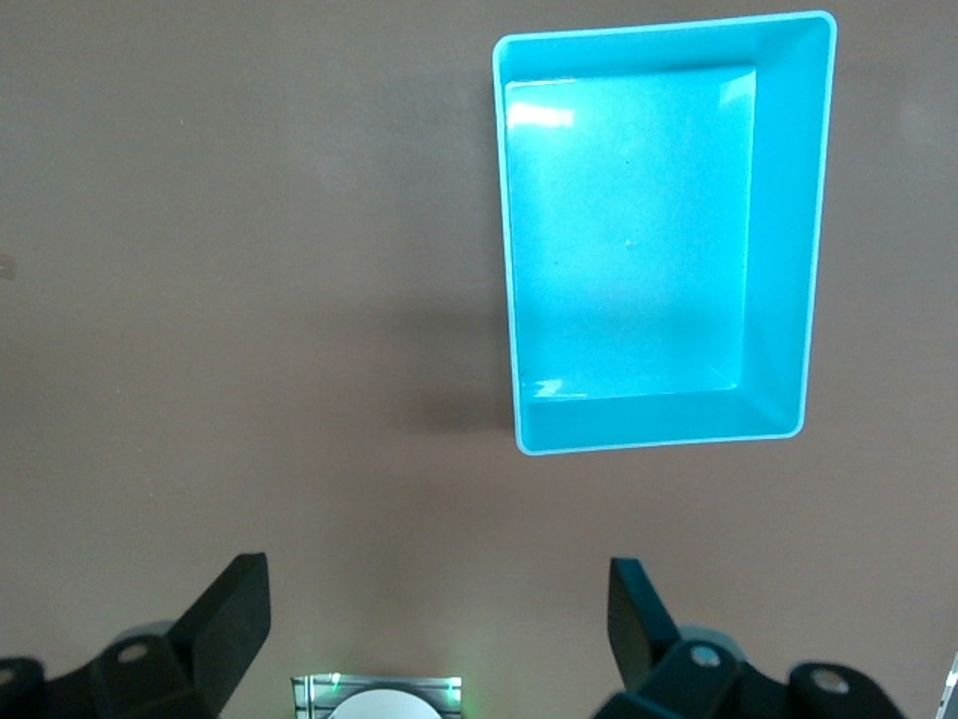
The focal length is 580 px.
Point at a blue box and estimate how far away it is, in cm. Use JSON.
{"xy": [663, 146], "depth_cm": 51.3}
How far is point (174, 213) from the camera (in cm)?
52.7
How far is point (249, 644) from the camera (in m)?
0.137
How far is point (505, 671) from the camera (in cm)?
66.4
